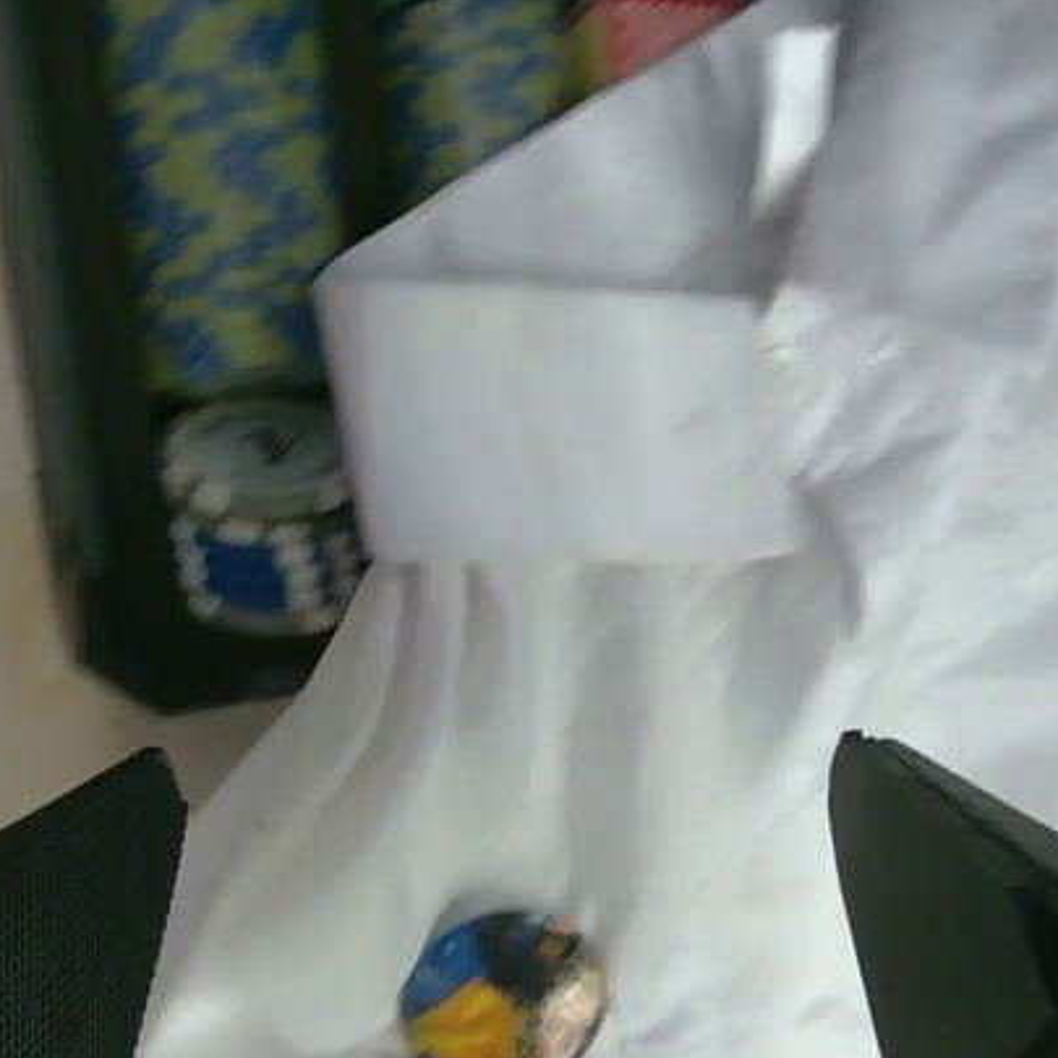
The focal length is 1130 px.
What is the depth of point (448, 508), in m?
0.19
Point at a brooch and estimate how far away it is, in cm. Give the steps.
Position in the image: (502, 1001)
Endpoints: (400, 1001), (604, 1007)
Span in the image = √((604 - 400)² + (1007 - 1001)²) = 204 px
True span ≈ 4.3 cm
Depth = focal length × true span / span in the image = 1130 × 4.3 / 204 = 23.8 cm
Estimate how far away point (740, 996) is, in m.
0.31
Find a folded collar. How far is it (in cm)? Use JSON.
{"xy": [570, 427], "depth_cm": 19.6}
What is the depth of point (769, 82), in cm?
20.7
